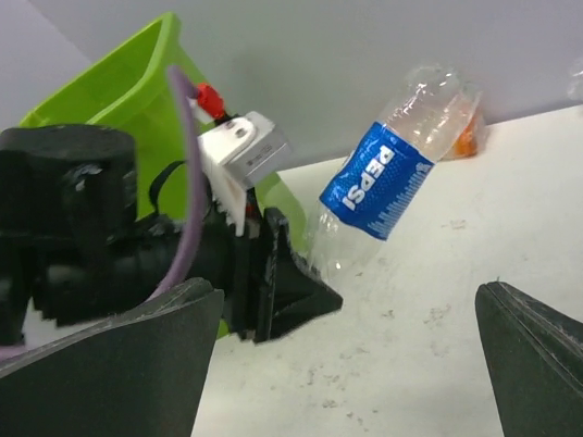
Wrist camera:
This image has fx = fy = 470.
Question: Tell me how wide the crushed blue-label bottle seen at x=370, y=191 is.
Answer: about 5.6 centimeters

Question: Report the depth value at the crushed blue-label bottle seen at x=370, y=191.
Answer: about 34.4 centimeters

